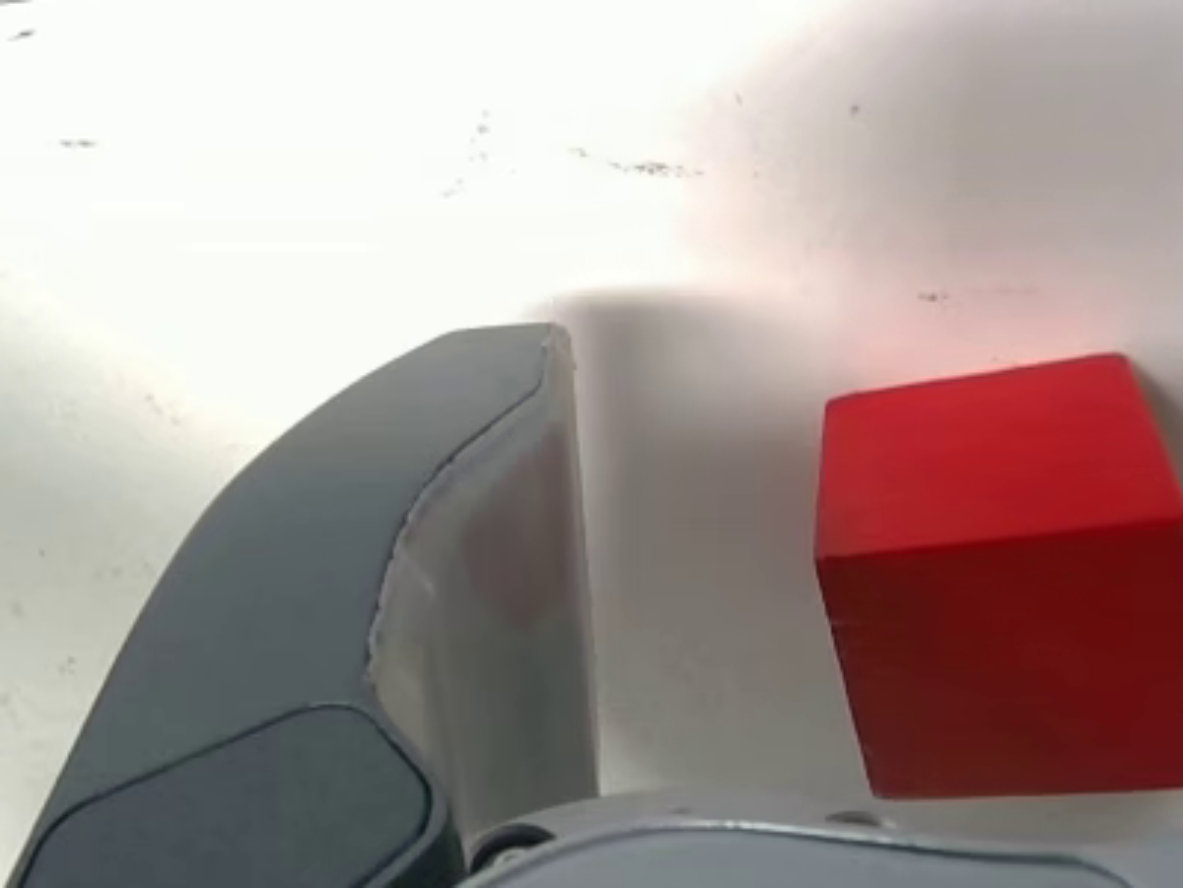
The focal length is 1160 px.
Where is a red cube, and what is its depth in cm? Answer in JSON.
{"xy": [1009, 575], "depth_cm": 12.7}
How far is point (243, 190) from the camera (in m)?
0.171
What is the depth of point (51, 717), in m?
0.244
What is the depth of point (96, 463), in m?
0.205
